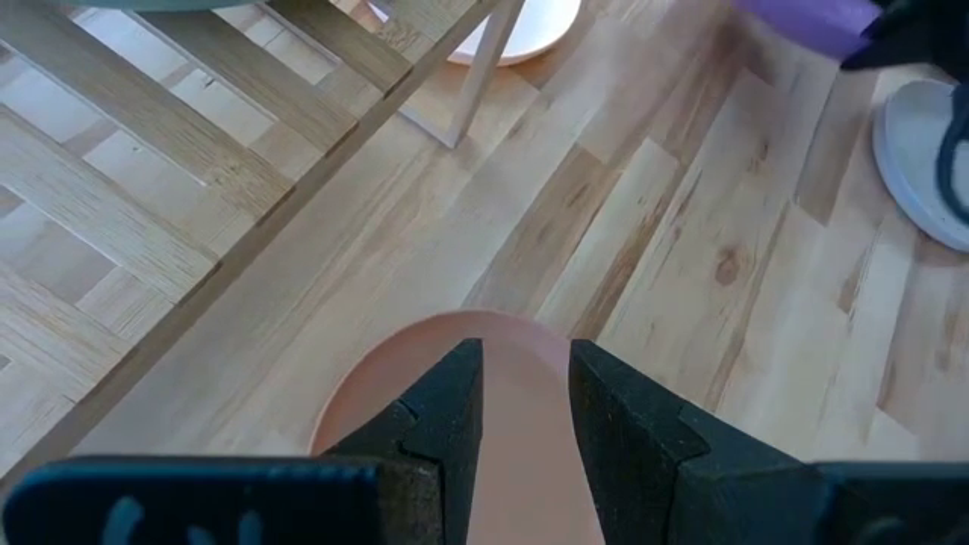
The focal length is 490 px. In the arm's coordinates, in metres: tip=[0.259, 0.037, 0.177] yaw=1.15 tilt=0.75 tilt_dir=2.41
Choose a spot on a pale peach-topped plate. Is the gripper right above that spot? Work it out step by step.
Pale peach-topped plate: at (533, 509)
Where the gripper would land: (417, 422)
Gap right in the image ≈ 0.071 m
Gap up in the image ≈ -0.048 m
Image right, in the arm's axes = (cos(yaw), sin(yaw)) = (cos(1.15), sin(1.15)) = (0.408, 0.913)
Image up, in the arm's axes = (-sin(yaw), cos(yaw)) = (-0.913, 0.408)
Move = gap right × image right + gap up × image up = 0.071 × (0.408, 0.913) + (-0.048) × (-0.913, 0.408) = (0.073, 0.045) m
Target = tip + move = (0.259, 0.037) + (0.073, 0.045) = (0.332, 0.082) m
Length of the move = √(0.073² + 0.045²) = 0.086 m
Lined up (within 0.02 m)? 0.086 ≥ 0.02, so no
